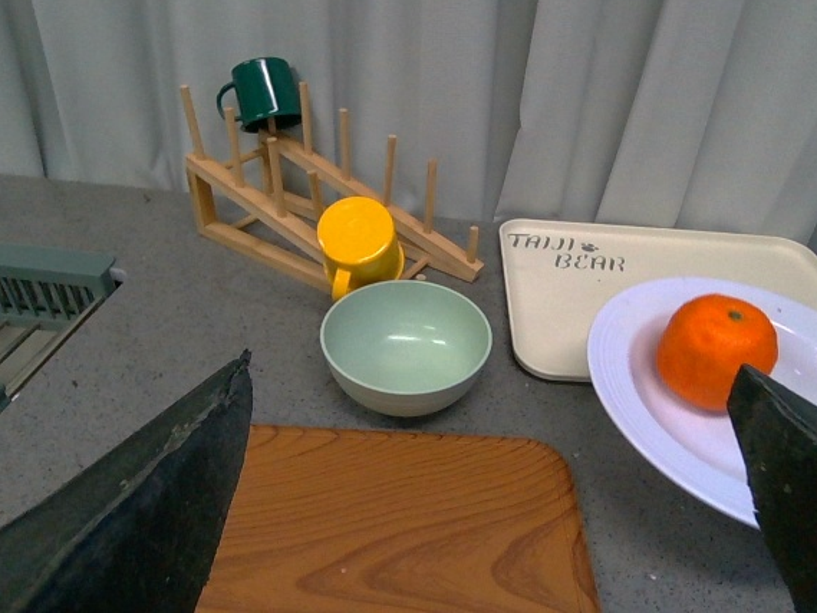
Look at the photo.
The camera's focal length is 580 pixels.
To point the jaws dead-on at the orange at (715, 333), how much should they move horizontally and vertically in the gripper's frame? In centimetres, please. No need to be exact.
Right 19 centimetres; down 17 centimetres
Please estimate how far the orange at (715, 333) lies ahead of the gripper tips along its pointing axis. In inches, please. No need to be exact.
10 inches
